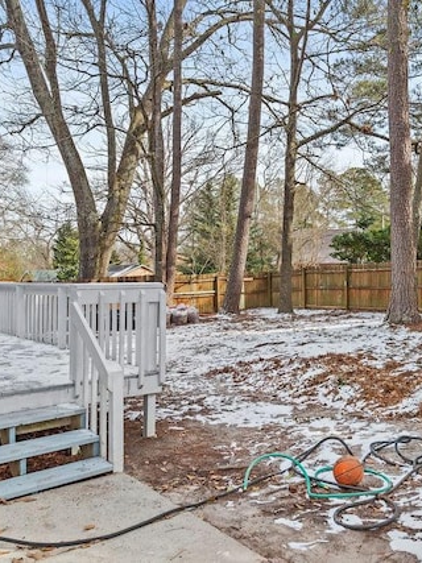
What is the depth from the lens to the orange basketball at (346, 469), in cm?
344.7
